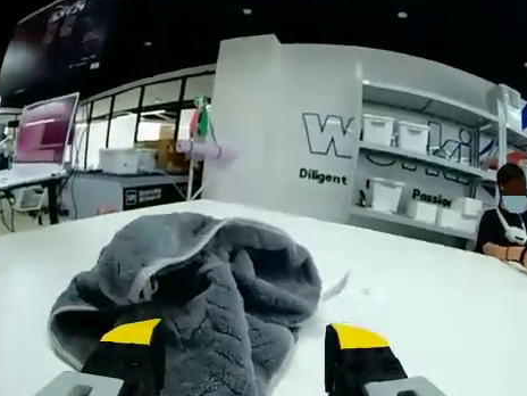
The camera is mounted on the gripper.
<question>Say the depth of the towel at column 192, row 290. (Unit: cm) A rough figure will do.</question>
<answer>19 cm</answer>
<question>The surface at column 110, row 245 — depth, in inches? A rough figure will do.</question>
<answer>5 in</answer>
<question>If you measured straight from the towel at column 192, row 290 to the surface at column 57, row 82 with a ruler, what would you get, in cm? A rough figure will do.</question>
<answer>75 cm</answer>
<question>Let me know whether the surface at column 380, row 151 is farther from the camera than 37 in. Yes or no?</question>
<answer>yes</answer>
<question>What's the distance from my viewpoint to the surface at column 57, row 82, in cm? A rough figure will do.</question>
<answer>46 cm</answer>
